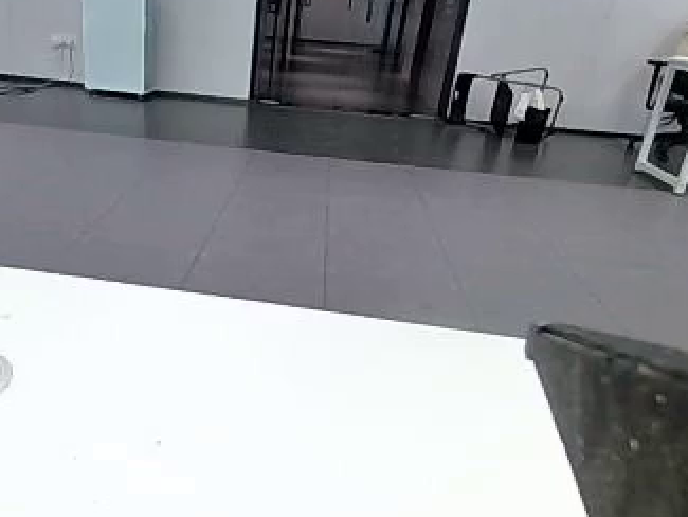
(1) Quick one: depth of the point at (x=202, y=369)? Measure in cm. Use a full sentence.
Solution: From the look of it, the point at (x=202, y=369) is 32.7 centimetres from the camera.
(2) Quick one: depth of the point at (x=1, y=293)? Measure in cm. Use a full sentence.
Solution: From the look of it, the point at (x=1, y=293) is 37.0 centimetres from the camera.
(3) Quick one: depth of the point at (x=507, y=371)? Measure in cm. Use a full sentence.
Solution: From the look of it, the point at (x=507, y=371) is 37.6 centimetres from the camera.
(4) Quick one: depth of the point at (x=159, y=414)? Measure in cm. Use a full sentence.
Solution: From the look of it, the point at (x=159, y=414) is 28.8 centimetres from the camera.
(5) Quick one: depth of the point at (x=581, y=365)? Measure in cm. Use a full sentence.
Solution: From the look of it, the point at (x=581, y=365) is 9.0 centimetres from the camera.
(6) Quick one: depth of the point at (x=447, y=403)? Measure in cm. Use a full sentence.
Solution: From the look of it, the point at (x=447, y=403) is 33.6 centimetres from the camera.
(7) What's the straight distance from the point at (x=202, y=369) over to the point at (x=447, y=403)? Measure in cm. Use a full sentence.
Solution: The point at (x=202, y=369) and the point at (x=447, y=403) sit about 12.7 centimetres from each other.
